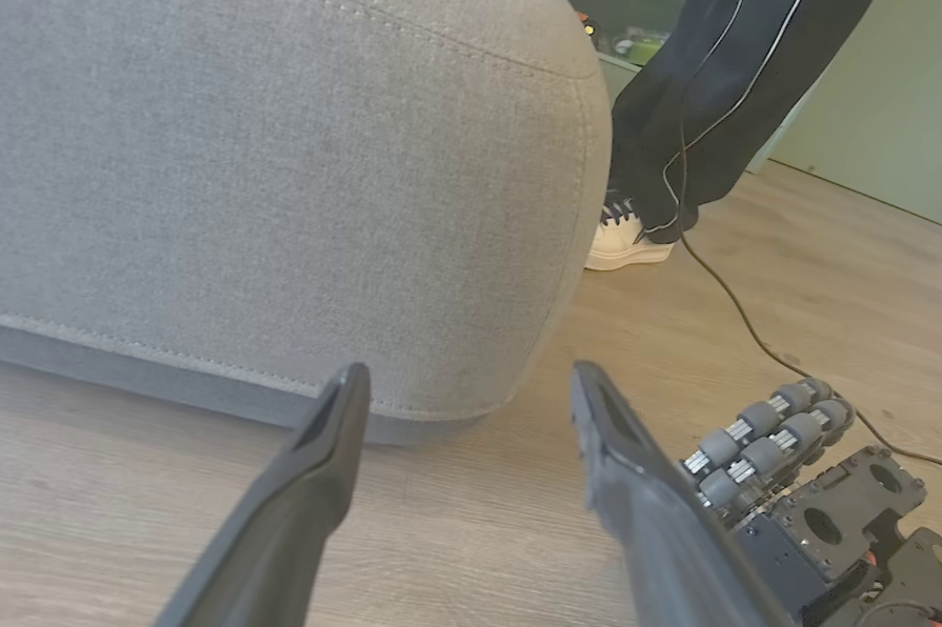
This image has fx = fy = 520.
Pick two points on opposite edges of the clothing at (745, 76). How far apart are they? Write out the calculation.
Physical span: about 20.6 cm
Endpoints: (675, 28), (790, 108)
Span in pixels = sqrt((790 - 675)^2 + (108 - 28)^2) = 140 px
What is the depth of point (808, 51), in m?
0.645
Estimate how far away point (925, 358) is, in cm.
101.5
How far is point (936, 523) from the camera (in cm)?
62.9
